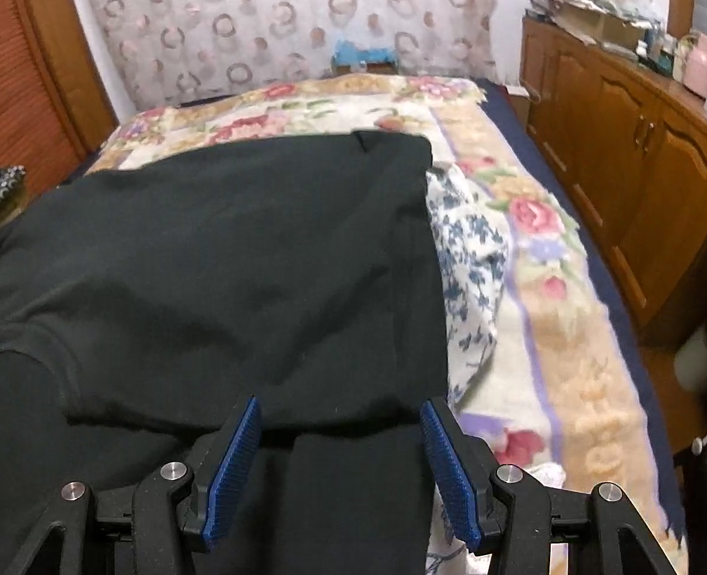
Find how much deeper the point at 151,27 is than the point at 293,119 in this image. I need it in centimeters. 39.5 centimetres
If I'm looking through this camera, how far away is the point at 121,146 in centimeters? 105.2 centimetres
Please determine how far apart the point at 354,547 and the point at 550,338 are. I need it in centimeters. 44.2 centimetres
Next: depth of the point at 550,338 minus depth of the point at 354,547. I need it in centimeters. 34.5 centimetres
So how far is the point at 293,119 from the point at 328,32 in centimeters? 99.8 centimetres
the point at 467,160 or the point at 328,32 nearer to camera The point at 467,160
